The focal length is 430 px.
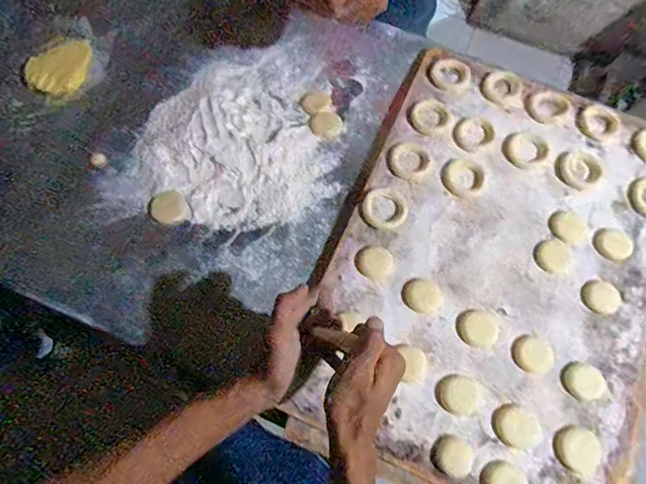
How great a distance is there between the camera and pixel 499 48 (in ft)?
6.561

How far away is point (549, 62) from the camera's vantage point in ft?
6.367

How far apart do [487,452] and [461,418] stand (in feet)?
0.151

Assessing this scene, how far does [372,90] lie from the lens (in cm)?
71.2

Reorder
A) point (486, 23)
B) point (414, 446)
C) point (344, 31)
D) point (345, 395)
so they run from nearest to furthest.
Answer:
point (345, 395)
point (414, 446)
point (344, 31)
point (486, 23)

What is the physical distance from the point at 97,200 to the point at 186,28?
0.310 m

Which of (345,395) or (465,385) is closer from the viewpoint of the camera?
(345,395)

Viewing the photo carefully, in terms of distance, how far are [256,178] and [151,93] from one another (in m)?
0.244

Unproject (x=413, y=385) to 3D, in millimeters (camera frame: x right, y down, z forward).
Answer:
(112, 178, 537)

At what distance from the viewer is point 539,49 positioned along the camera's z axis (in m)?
1.948

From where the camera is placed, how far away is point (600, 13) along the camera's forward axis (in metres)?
1.760

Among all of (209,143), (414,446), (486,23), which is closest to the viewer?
(414,446)

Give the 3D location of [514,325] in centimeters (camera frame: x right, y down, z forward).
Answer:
(25.2, 11.0, 57.2)

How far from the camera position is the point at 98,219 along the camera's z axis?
602mm

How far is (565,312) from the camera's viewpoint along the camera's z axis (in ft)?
1.908

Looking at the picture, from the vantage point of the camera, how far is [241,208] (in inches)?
24.83

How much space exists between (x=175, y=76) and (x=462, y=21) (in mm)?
1793

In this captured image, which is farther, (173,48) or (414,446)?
(173,48)

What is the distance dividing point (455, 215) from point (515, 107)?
0.711 feet

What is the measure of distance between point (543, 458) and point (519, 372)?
0.099 meters

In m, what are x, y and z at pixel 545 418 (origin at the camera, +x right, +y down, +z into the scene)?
(0.272, 0.217, 0.534)

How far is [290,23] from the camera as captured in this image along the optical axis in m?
0.738

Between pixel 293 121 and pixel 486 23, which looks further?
pixel 486 23
